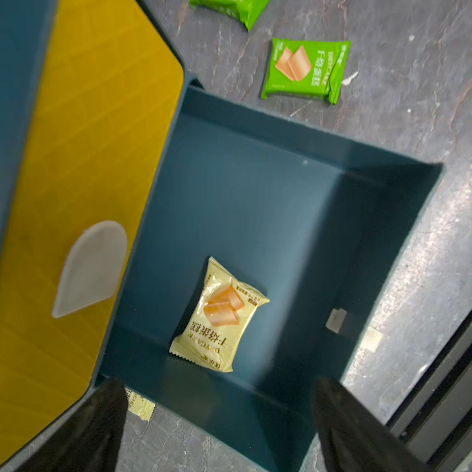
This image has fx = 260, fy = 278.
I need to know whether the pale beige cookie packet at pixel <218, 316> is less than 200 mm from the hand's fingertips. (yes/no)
yes
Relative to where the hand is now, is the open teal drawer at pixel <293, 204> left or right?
right
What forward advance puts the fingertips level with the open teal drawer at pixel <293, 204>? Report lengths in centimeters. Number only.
13.3
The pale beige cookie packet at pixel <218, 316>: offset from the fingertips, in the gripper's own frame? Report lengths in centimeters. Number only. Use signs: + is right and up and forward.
(-0.1, -5.2, 9.2)
